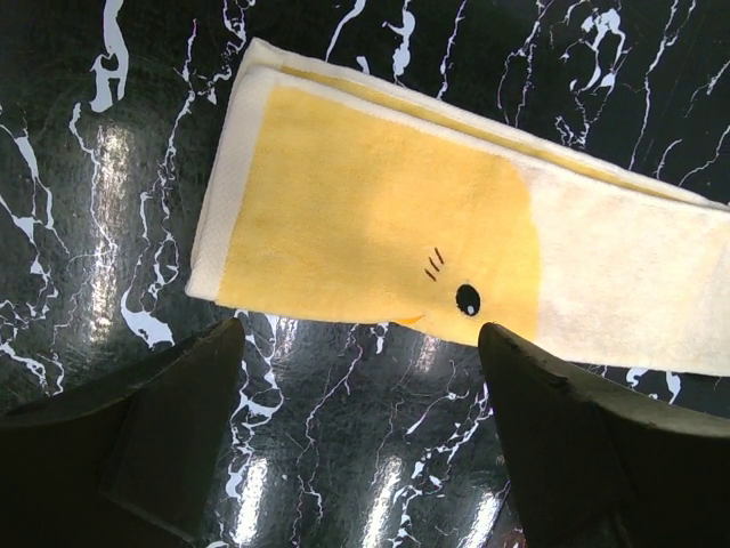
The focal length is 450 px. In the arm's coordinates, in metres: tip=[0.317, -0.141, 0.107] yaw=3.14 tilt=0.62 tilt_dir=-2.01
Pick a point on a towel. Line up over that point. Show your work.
Towel: pixel (366, 202)
Going straight down, the gripper lands at: (317, 270)
Offset right in the image: about 0.026 m
Offset up in the image: about 0.032 m
Image right, in the arm's axes = (cos(yaw), sin(yaw)) = (cos(3.14), sin(3.14)) = (-1.000, 0.002)
Image up, in the arm's axes = (-sin(yaw), cos(yaw)) = (-0.002, -1.000)
Move = offset right * image right + offset up * image up = 0.026 * (-1.000, 0.002) + 0.032 * (-0.002, -1.000) = (-0.026, -0.032) m
Goal = tip + move = (0.317, -0.141) + (-0.026, -0.032) = (0.291, -0.173) m
Distance to move = sqrt((-0.026)^2 + (-0.032)^2) = 0.041 m
Already lined up (within 0.02 m)? 0.041 >= 0.02, so no
